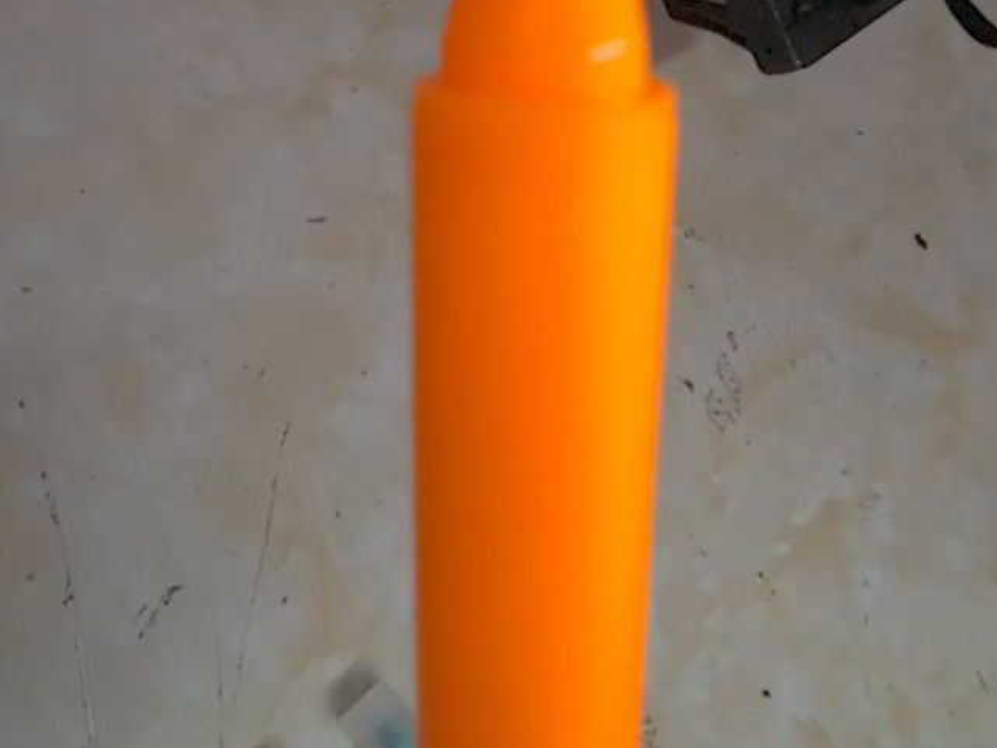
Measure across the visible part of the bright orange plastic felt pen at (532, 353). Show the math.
True size: about 1.4 cm
Edge pixels: (416, 353), (661, 353)
Size in pixels = 661 - 416 = 245 px
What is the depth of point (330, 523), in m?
0.31
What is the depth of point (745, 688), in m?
0.33
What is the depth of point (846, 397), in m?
0.40
